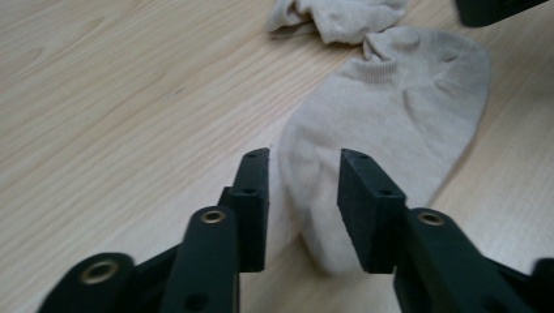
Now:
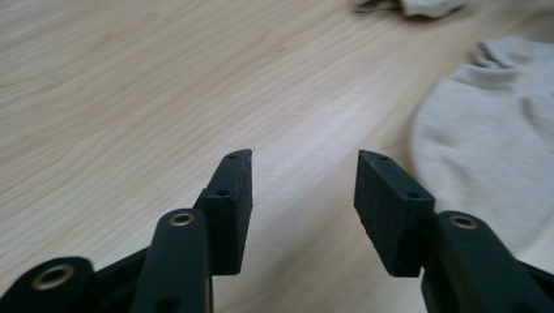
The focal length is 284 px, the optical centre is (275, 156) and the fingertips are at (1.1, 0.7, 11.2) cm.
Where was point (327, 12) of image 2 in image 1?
[239, 40]
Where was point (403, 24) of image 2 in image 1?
[322, 52]
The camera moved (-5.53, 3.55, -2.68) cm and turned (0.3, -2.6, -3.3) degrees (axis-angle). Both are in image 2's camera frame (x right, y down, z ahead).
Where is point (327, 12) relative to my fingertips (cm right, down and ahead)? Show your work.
Same point in image 1: (239, 40)
Lens distortion: small
With the camera's turn undone = (239, 40) rotated by (-0.3, 2.6, 3.3) degrees = (259, 41)
Disparity in x = 259 - 327 = -68 px
Pixels from centre = 259 - 275 = -16 px
Depth = (focal length * move right - pixels from centre * move ahead) / disparity = (284 * (-5.53) - (-16) * (-2.68)) / (-68) = (-1570.52 - 42.88) / (-68) = -1613.4 / (-68) = 23.7 cm
Right of the camera = (x - centre x) * depth / focal length = (327 - 275) * 23.7 / 284 = 4.3 cm
Down from the camera = (y - centre y) * depth / focal length = (12 - 156) * 23.7 / 284 = -12.0 cm
Offset = (right, down, depth) - fingertips = (4.3, -12.0, 23.7) - (1.1, 0.7, 11.2) = (3.2, -12.7, 12.5) cm
Between the fingers? no
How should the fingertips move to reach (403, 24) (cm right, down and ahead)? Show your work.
Same point in image 1: (322, 52)
Lens distortion: small
With the camera's turn undone = (322, 52) rotated by (-0.3, 2.6, 3.3) degrees = (341, 56)
Disparity in x = 341 - 403 = -62 px
Pixels from centre = 341 - 275 = 66 px
Depth = (focal length * move right - pixels from centre * move ahead) / disparity = (284 * (-5.53) - 66 * (-2.68)) / (-62) = (-1570.52 - (-176.88)) / (-62) = -1393.64 / (-62) = 22.5 cm
Right of the camera = (x - centre x) * depth / focal length = (403 - 275) * 22.5 / 284 = 10.1 cm
Down from the camera = (y - centre y) * depth / focal length = (24 - 156) * 22.5 / 284 = -10.5 cm
Offset = (right, down, depth) - fingertips = (10.1, -10.5, 22.5) - (1.1, 0.7, 11.2) = (9.0, -11.2, 11.3) cm
Between the fingers? no
